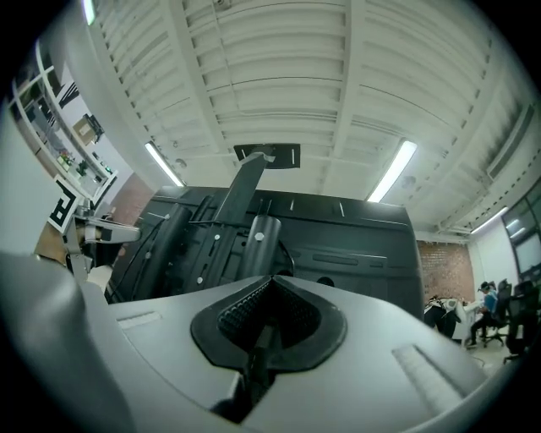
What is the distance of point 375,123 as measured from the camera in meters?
0.94

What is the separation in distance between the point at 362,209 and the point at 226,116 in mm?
1676

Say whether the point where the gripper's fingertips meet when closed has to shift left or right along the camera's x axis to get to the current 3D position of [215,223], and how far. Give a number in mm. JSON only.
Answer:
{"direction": "left", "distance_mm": 117}

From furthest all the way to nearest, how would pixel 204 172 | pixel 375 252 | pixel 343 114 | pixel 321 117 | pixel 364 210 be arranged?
pixel 204 172, pixel 321 117, pixel 343 114, pixel 364 210, pixel 375 252

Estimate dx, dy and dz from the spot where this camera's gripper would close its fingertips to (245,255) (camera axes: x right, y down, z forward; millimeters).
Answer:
(-32, 6, 70)

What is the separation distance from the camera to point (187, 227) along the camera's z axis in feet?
0.87

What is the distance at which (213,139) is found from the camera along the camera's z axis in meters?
1.34

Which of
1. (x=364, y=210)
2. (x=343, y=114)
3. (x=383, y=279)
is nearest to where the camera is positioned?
(x=383, y=279)

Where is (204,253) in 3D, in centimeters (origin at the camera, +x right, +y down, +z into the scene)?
(-13.2, 7.4, 22.6)

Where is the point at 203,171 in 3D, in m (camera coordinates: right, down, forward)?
(-1.187, -0.752, 1.951)

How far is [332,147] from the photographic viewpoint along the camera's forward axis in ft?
4.30

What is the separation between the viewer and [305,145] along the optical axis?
4.635ft

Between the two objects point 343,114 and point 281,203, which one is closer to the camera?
point 281,203

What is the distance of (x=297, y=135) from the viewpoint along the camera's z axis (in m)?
1.33

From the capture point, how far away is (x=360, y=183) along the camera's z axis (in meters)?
1.57

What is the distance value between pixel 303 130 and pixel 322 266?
1509 mm

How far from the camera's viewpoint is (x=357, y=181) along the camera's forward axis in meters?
1.56

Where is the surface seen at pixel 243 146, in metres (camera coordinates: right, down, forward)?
(-0.113, -0.261, 0.443)

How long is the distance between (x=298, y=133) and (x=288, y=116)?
227mm

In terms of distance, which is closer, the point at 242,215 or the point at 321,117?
the point at 242,215

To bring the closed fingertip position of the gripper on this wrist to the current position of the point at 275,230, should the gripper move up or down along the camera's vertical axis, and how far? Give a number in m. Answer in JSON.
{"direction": "up", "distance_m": 0.029}

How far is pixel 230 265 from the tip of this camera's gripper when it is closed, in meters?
0.13

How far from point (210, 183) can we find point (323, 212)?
2.35 meters

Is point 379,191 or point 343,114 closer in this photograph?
point 343,114

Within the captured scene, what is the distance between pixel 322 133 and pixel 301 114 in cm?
31.5

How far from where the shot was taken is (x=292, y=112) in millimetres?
1111

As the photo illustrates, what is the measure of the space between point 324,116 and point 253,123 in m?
0.79
